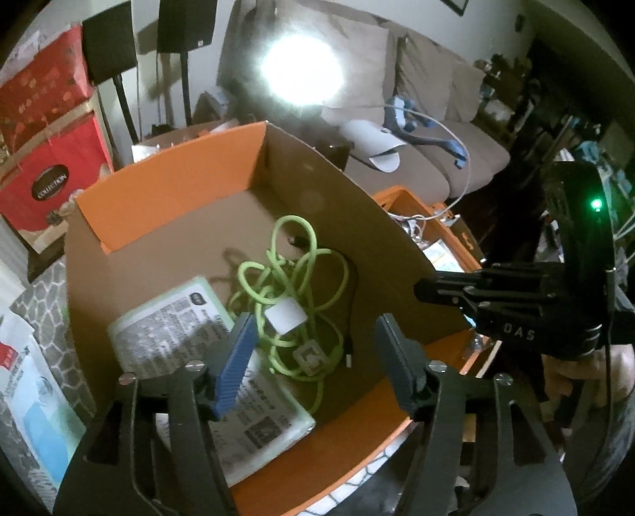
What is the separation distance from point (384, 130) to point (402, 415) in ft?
2.584

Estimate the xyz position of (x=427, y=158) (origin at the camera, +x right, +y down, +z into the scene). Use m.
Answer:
(0.477, -0.411, 0.908)

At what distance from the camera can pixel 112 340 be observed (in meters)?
0.113

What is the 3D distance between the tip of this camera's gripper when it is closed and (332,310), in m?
0.115

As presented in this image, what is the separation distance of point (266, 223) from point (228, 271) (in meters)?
0.078

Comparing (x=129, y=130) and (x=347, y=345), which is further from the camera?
(x=129, y=130)

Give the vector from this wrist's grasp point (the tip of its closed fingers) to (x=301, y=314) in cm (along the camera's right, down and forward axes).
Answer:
(-1.0, 1.2, 6.1)

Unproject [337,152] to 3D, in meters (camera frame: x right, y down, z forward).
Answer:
(0.046, -0.210, 0.468)

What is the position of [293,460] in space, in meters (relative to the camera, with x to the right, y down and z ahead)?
(-0.016, 0.154, 0.136)

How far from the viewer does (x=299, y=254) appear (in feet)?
0.902

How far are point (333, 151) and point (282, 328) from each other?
0.388 metres

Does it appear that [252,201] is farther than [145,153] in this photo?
No

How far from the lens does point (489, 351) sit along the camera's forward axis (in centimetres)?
34.6

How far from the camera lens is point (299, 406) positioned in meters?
0.131

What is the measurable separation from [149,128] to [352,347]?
3.667 feet

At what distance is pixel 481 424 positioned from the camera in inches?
2.12

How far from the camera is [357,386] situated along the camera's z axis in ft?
0.668

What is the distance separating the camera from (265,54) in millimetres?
628

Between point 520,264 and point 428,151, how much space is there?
0.953m

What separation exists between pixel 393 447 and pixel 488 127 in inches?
92.12

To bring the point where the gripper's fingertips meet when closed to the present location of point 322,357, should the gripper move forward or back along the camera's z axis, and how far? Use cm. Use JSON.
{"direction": "forward", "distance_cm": 6.3}

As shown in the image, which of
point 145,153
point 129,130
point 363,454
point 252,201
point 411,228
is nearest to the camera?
point 363,454

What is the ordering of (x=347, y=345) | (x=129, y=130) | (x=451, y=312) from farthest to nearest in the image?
(x=129, y=130), (x=347, y=345), (x=451, y=312)

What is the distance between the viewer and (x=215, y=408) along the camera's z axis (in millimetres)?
61

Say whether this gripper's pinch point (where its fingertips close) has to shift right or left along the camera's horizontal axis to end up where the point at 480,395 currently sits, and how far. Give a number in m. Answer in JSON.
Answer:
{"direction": "right", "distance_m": 0.056}

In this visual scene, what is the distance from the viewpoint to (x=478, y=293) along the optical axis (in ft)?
0.451

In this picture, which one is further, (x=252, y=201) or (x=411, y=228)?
(x=411, y=228)
